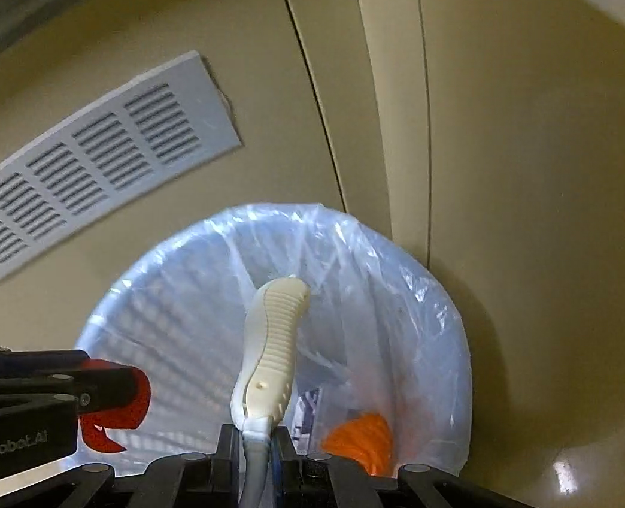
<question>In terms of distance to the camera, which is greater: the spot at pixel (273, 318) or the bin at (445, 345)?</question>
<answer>the bin at (445, 345)</answer>
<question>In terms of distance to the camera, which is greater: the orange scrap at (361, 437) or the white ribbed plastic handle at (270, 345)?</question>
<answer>the orange scrap</answer>
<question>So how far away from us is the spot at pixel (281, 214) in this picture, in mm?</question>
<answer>281 millimetres</answer>
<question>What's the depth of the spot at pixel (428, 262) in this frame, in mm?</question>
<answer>367 millimetres</answer>
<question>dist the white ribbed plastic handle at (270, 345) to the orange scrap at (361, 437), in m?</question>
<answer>0.207 metres</answer>
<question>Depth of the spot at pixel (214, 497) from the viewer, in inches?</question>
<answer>3.2 inches</answer>
